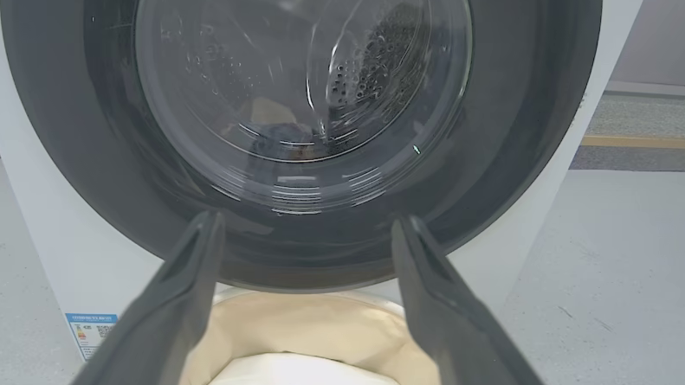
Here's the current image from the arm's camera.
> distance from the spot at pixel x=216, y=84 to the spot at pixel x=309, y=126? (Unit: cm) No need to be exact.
About 10 cm, straight-line.
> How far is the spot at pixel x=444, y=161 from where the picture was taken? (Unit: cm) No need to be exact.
43 cm.
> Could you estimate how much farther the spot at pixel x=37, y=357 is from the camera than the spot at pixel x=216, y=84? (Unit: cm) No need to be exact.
About 22 cm further away.
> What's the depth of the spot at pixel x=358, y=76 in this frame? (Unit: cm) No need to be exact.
Around 41 cm.
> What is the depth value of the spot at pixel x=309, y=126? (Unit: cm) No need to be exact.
Its depth is about 44 cm.
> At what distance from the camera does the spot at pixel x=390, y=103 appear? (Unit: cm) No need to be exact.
I'd estimate 42 cm.
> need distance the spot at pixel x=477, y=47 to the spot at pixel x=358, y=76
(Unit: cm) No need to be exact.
Estimated: 11 cm.
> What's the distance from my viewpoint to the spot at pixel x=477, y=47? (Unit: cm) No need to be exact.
Approximately 36 cm.
